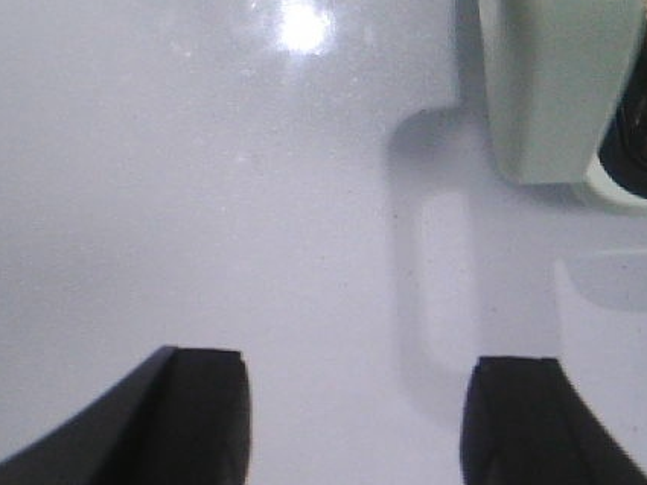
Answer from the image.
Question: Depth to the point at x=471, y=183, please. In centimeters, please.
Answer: Estimated at 39.4 cm.

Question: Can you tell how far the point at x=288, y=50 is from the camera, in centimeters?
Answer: That's 41.9 cm.

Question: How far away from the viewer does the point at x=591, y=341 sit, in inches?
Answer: Close to 14.6 in.

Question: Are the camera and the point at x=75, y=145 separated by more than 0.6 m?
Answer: No

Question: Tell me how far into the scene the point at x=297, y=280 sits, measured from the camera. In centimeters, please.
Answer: Estimated at 38.9 cm.

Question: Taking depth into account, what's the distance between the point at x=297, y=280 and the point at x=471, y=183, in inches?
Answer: About 4.2 in, straight-line.

